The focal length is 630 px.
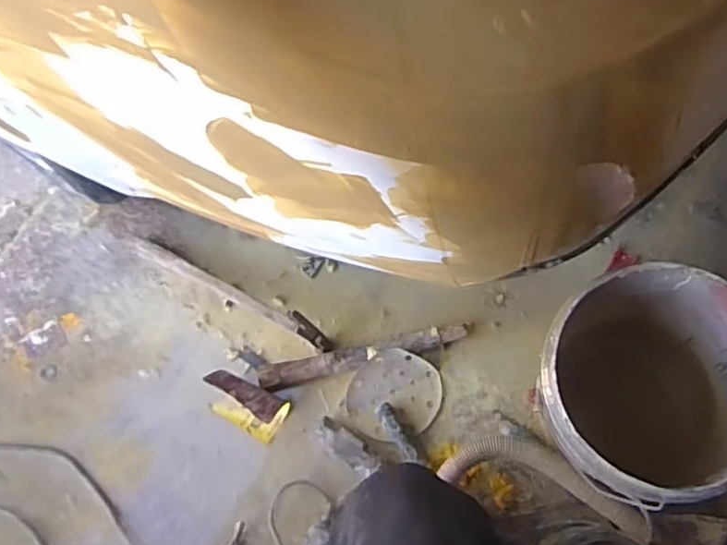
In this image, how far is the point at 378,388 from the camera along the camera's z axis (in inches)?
37.41

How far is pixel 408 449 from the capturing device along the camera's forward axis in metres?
0.895

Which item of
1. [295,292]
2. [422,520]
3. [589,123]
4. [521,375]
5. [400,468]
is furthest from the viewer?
[295,292]

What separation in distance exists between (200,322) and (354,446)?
32.8cm

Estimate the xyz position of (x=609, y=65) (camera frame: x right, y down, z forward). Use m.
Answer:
(0.117, -0.099, 0.286)

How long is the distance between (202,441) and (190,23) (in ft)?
2.587

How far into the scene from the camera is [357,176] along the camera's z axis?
0.367 meters

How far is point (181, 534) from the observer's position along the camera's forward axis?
935 mm

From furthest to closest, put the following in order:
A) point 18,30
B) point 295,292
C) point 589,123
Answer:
1. point 295,292
2. point 18,30
3. point 589,123

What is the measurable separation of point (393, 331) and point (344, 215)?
0.570 metres

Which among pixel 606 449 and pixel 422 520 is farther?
pixel 606 449

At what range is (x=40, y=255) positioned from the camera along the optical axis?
1149 mm

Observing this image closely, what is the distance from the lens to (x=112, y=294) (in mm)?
1095

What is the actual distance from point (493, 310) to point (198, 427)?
0.474 m

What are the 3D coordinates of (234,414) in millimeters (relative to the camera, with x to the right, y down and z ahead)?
(-185, 211, 981)

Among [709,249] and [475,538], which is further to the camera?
[709,249]

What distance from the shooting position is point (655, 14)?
28.1cm

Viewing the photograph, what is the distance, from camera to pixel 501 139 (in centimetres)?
30.9

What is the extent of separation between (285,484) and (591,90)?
78.3 cm

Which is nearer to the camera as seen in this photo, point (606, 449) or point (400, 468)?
point (400, 468)

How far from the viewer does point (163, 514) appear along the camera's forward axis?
0.946 metres

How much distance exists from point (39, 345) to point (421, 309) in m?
0.609

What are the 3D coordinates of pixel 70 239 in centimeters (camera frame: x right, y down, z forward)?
(-47.7, -5.5, 114.2)
